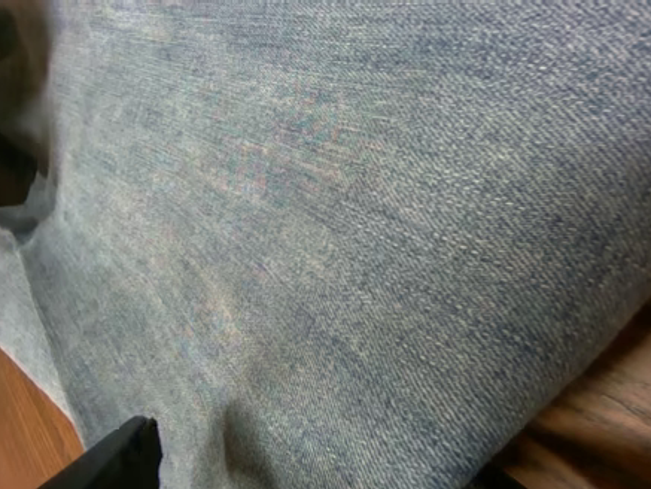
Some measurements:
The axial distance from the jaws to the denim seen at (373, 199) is 4.8 cm.
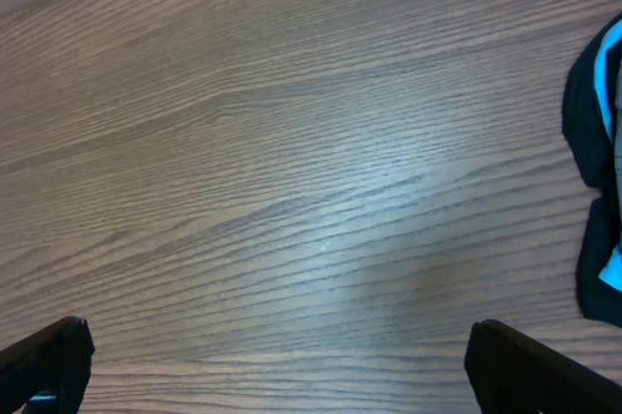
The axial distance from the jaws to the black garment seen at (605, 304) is 13.1 cm.
